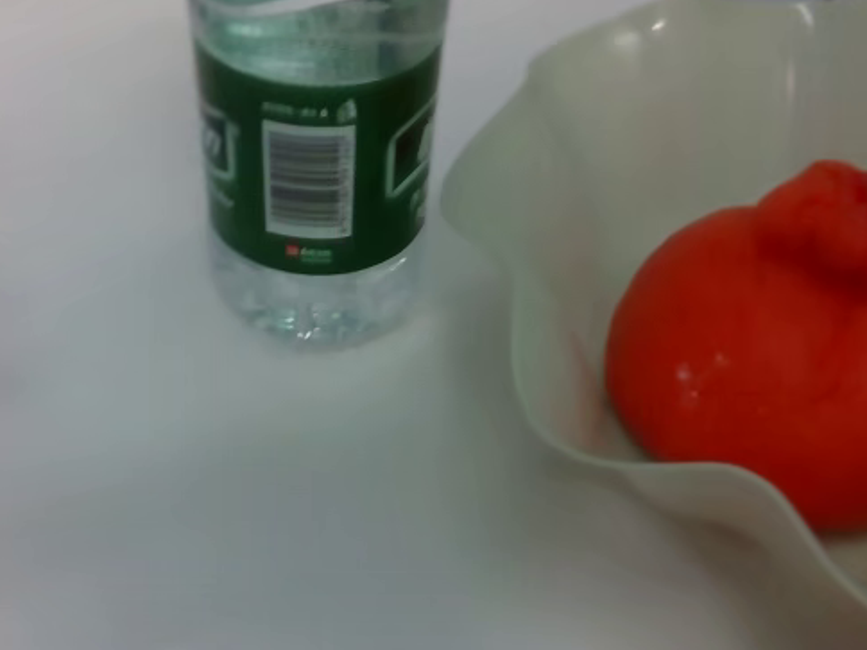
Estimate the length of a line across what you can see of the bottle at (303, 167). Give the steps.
Actual size ≈ 5.5 cm
Edge pixels: (206, 167), (429, 167)
Size in pixels = 429 - 206 = 223 px
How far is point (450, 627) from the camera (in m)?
0.243
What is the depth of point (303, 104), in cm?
24.2
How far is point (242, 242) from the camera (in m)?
0.276
